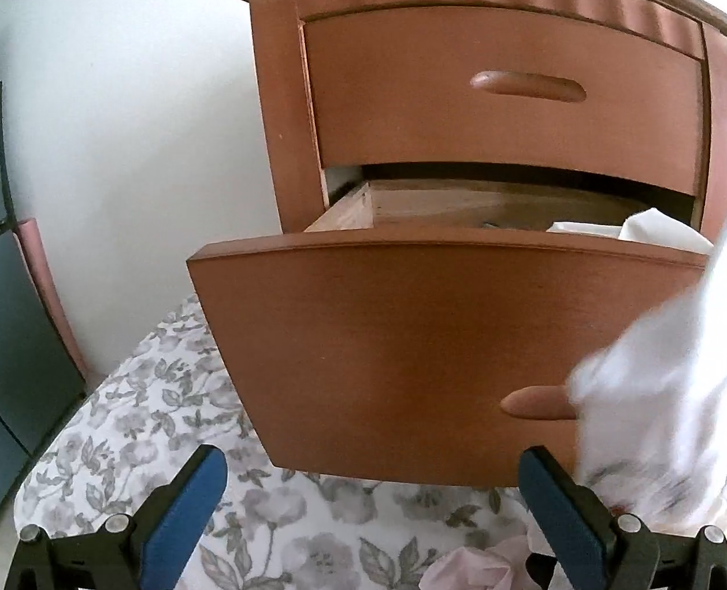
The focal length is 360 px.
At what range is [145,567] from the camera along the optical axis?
0.158 ft

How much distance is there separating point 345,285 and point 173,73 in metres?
0.826

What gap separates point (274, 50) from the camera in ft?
0.754

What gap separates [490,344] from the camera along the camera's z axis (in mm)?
124

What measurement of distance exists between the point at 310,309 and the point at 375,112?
0.630 feet

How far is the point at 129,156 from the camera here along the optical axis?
73.2 centimetres

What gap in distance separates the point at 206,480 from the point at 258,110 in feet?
2.329

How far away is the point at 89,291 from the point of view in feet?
3.357

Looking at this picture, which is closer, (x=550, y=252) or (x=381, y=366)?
(x=550, y=252)

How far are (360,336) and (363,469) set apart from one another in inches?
3.61

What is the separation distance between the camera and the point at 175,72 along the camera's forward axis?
0.605m

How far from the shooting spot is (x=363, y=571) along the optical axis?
217 millimetres

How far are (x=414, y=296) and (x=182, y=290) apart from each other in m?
0.945

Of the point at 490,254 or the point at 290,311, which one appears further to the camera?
the point at 290,311

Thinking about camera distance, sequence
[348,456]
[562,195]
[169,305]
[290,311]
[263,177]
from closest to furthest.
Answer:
[290,311]
[348,456]
[562,195]
[263,177]
[169,305]

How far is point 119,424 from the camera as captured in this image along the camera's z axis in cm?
38.8

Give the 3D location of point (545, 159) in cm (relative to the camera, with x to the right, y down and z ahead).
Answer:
(13.7, -11.0, 23.4)

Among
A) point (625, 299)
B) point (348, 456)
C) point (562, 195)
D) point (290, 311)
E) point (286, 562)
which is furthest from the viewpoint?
point (562, 195)

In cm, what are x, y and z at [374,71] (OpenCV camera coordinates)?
(0.7, -17.4, 23.4)

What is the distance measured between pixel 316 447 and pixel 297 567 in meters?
0.150

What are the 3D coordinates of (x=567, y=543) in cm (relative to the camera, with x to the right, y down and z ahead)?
(5.2, 6.0, 6.1)

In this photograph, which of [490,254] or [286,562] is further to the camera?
[286,562]

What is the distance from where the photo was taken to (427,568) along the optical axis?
0.213 meters
